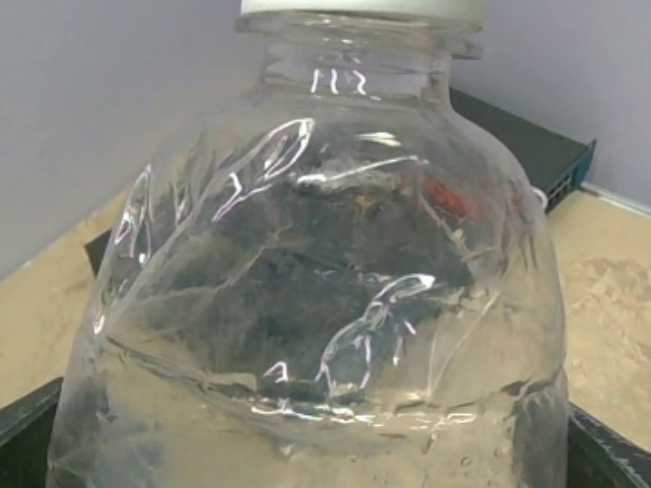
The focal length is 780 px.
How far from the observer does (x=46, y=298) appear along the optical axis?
2.501ft

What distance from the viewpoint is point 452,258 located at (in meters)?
0.10

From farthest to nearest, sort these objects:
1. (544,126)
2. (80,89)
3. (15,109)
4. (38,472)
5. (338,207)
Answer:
(544,126)
(80,89)
(15,109)
(38,472)
(338,207)

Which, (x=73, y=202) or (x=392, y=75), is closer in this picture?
(x=392, y=75)

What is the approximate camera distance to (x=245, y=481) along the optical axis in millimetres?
97

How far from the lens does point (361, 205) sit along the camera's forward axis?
95 mm

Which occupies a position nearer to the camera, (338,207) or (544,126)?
(338,207)

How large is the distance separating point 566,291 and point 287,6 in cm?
69.3

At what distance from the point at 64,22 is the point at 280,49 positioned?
69.7 centimetres

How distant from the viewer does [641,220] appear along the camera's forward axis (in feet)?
2.66

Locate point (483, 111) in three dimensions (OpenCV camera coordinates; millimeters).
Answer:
(179, -149, 884)

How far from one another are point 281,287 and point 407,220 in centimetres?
1.7

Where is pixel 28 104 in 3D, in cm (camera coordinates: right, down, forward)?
(-27.6, -12.9, 73.6)

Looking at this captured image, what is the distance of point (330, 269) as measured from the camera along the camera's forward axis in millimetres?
96

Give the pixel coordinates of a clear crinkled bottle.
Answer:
(309, 374)

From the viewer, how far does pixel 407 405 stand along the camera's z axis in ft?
0.32

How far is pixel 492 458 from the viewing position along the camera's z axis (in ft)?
0.33
